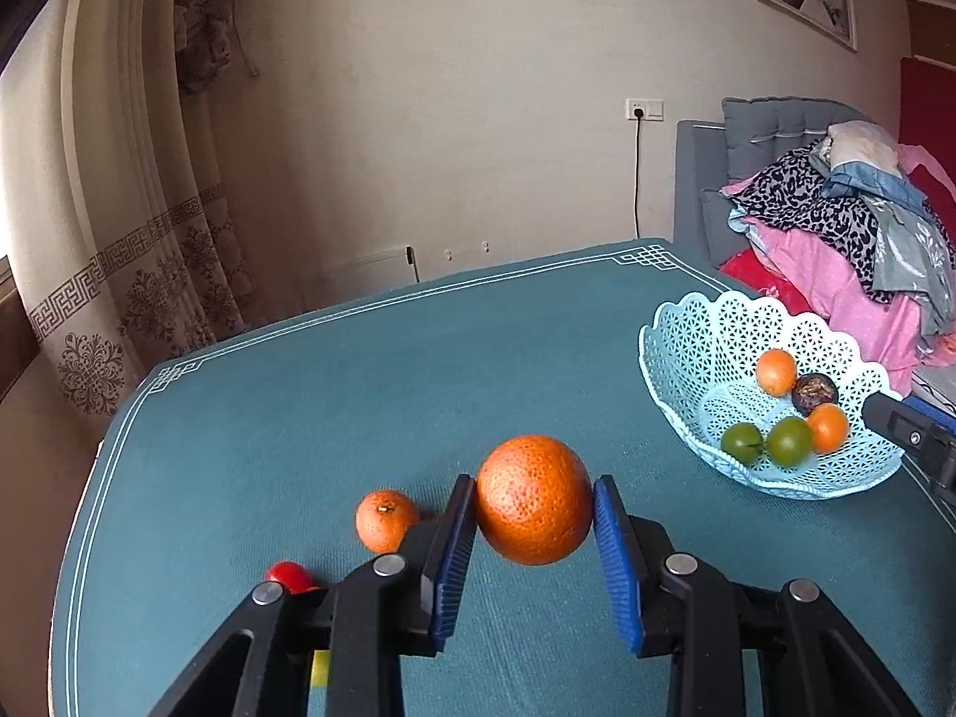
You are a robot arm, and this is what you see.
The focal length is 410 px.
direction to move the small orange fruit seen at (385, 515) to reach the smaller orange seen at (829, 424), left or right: right
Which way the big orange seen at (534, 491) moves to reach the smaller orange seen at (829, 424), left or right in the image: right.
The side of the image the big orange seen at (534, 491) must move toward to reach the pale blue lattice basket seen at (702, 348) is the right.
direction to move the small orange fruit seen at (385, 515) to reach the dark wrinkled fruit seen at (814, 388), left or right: right
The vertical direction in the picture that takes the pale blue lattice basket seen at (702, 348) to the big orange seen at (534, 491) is down.
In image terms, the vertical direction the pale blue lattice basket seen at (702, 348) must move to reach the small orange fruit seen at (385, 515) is down.
